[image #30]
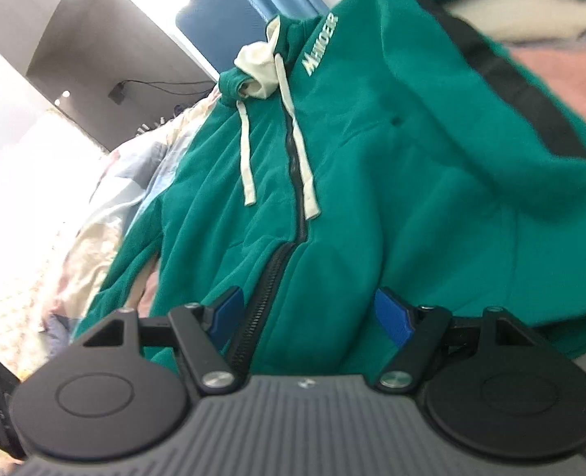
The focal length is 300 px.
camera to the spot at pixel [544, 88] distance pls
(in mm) Approximately 149 millimeters.
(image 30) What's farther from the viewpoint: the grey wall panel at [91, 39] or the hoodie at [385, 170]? Probably the grey wall panel.
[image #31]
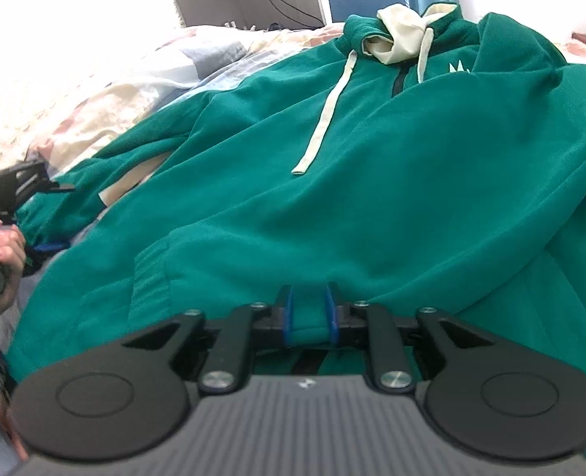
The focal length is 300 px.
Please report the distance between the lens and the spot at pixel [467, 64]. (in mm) I'd say 297 millimeters.
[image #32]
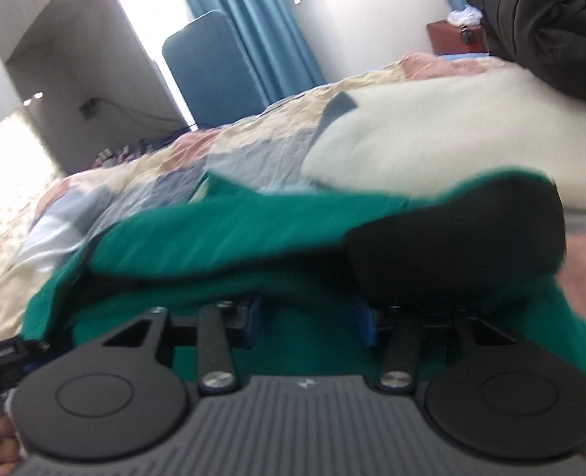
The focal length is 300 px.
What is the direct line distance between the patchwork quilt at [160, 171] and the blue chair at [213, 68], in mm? About 702 millimeters, straight-line.
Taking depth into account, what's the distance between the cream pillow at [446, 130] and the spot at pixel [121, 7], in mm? Roughly 1485 millimeters.
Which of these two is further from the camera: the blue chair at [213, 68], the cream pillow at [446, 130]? The blue chair.
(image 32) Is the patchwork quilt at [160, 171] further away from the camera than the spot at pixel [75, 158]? no
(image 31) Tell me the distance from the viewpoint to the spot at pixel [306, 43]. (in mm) The camera is 711 millimeters from the spot at pixel [306, 43].
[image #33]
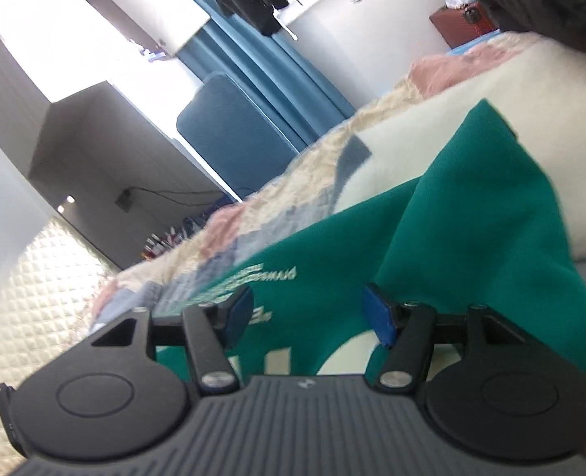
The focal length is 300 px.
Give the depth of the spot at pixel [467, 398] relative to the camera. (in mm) Its depth is about 47 millimeters.
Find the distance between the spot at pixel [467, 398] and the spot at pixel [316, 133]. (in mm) They're about 2066 millimeters apart.
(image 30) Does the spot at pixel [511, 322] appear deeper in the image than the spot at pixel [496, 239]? no
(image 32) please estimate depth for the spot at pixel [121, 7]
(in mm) Looks like 922 millimeters.
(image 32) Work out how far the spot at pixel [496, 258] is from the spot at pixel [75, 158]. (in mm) ~1616 millimeters
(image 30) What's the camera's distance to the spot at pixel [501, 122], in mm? Estimated at 168 millimeters.
